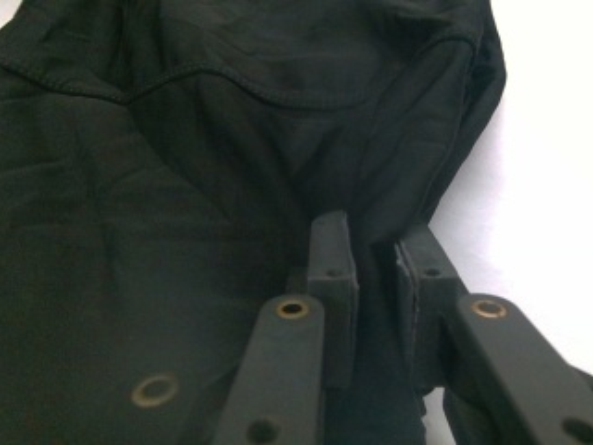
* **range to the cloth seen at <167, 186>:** 17.2 cm
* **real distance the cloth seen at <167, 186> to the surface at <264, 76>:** 6.1 cm
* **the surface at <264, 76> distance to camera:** 17.0 cm
